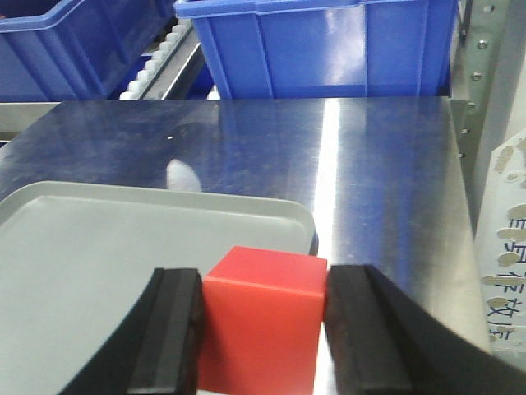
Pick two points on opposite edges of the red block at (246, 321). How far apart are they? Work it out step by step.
True size: about 3.0 cm
Edge pixels: (206, 318), (320, 328)
Size in the image = sqrt((320 - 206)^2 + (328 - 318)^2) = 114 px
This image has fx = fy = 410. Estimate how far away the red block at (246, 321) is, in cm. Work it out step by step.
Depth = focal length * true size / size in the image = 410 * 3.0 / 114 = 10.8 cm
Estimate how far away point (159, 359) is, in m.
0.080
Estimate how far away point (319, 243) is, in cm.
37.4
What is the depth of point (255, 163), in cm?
47.2
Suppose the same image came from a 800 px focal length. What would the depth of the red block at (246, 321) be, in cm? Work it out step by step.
Depth = focal length * true size / size in the image = 800 * 3.0 / 114 = 21.1 cm
